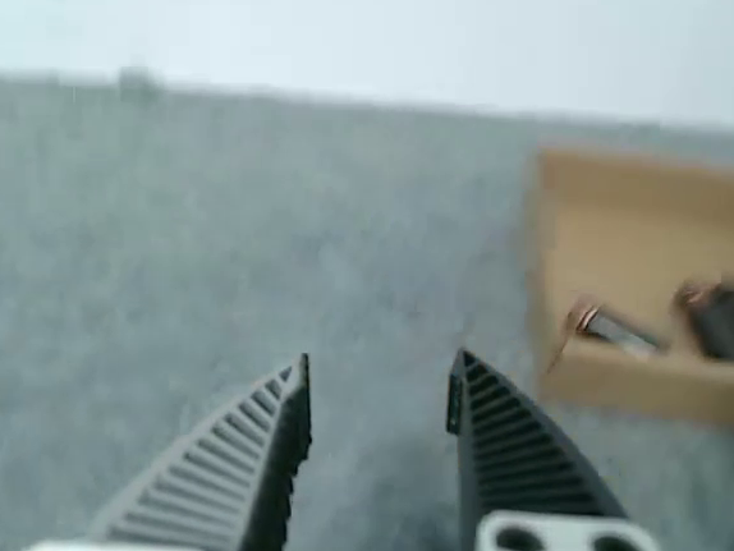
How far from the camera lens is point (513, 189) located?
37.4 centimetres

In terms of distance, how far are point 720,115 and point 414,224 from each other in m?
0.290

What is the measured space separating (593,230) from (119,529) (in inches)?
12.45

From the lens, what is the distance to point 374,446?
233mm

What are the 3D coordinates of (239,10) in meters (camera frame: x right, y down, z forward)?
(-0.089, -0.185, 0.405)

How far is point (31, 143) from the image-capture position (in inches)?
14.87

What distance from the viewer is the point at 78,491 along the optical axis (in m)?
0.214

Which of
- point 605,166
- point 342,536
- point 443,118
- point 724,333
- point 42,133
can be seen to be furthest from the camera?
point 443,118

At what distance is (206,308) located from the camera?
28.3 centimetres

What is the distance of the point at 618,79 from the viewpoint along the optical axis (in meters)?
0.434

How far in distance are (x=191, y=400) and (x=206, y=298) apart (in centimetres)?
6.1

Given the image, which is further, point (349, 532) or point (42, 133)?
point (42, 133)

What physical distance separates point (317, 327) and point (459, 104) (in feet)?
0.834

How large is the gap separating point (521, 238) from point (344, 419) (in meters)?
0.162

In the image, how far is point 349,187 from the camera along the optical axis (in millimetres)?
365

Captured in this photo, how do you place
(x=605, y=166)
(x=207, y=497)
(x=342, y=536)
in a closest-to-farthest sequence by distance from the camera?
(x=207, y=497) < (x=342, y=536) < (x=605, y=166)

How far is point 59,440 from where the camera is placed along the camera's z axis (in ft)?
0.749

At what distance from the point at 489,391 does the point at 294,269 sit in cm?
20.7

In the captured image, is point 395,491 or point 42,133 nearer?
point 395,491

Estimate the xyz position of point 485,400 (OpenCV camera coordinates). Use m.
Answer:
(0.023, 0.024, 0.110)

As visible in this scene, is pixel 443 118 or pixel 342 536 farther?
pixel 443 118

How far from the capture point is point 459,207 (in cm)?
35.6

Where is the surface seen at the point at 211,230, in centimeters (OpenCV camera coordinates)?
(-8.8, -2.5, 32.6)
